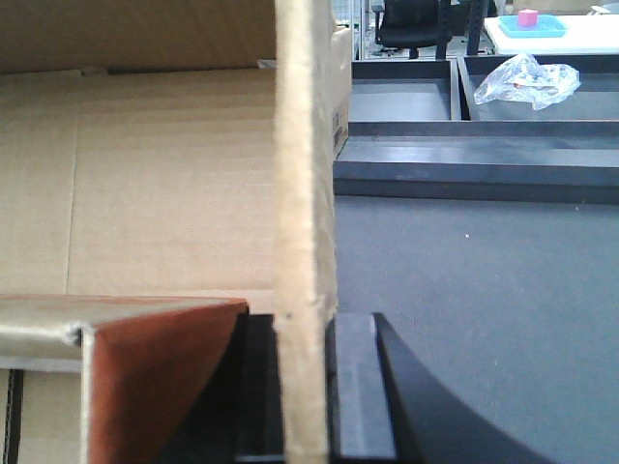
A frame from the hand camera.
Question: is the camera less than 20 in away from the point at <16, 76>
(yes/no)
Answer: yes

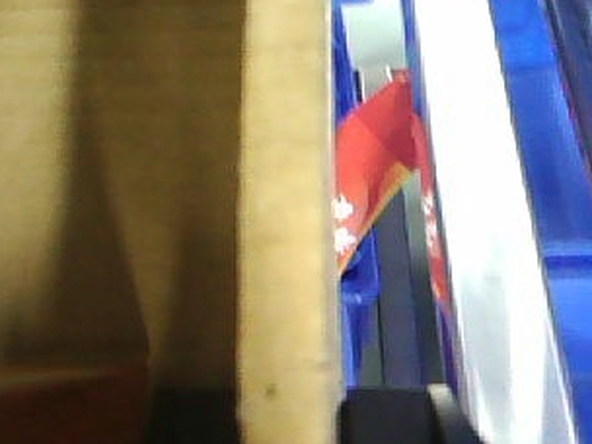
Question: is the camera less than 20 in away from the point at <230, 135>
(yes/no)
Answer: yes

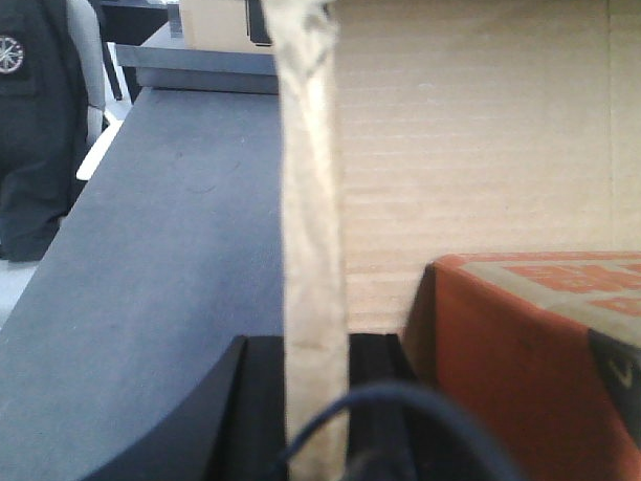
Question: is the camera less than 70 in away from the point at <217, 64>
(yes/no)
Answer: yes

